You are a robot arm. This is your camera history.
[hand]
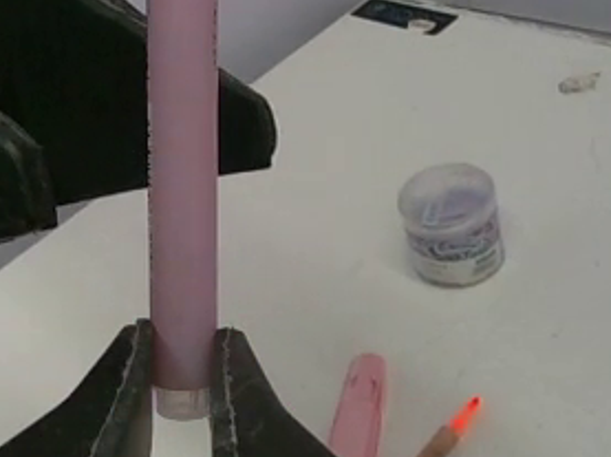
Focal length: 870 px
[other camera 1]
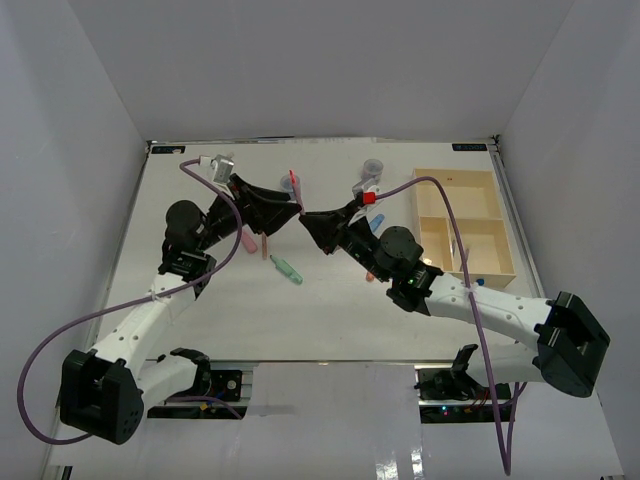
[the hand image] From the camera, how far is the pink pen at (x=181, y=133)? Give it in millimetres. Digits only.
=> 134
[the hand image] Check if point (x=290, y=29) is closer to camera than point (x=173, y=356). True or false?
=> False
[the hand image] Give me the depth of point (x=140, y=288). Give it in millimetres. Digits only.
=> 626
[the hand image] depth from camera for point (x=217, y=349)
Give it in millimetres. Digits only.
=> 135
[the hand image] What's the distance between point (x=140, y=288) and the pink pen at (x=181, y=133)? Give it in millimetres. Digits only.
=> 506
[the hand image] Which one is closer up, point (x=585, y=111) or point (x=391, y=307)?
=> point (x=391, y=307)
